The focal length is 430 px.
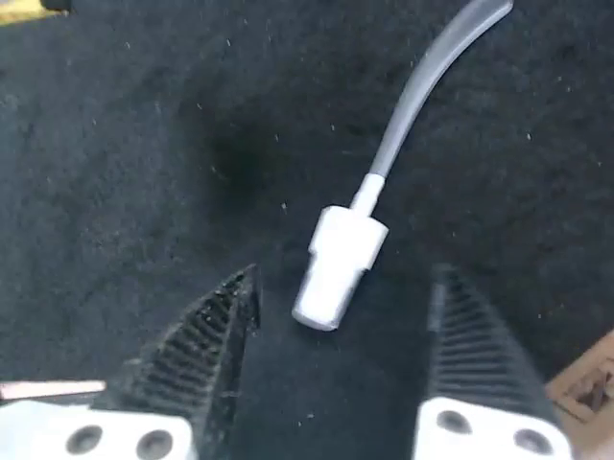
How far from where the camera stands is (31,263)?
0.194 m

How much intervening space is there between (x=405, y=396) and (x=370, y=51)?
0.447 ft

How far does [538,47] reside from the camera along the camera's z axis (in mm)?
168

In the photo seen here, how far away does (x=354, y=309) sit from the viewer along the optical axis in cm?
16.8

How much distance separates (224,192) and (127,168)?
0.047 m

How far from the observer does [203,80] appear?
191mm

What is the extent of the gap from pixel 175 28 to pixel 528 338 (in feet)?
0.635

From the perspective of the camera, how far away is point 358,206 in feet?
0.559

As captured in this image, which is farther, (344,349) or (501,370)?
(344,349)

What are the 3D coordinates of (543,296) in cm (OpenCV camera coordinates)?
(8.7, 2.6, 15.7)

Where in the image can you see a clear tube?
[432,80]

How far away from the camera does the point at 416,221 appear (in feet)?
0.551

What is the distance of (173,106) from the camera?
0.192 meters

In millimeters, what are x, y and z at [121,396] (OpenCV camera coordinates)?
(-35, 33, 85)

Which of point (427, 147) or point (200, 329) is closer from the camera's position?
point (200, 329)

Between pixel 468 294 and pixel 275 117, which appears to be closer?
pixel 468 294

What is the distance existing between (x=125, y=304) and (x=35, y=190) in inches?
2.71

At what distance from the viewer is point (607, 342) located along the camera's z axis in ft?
0.497
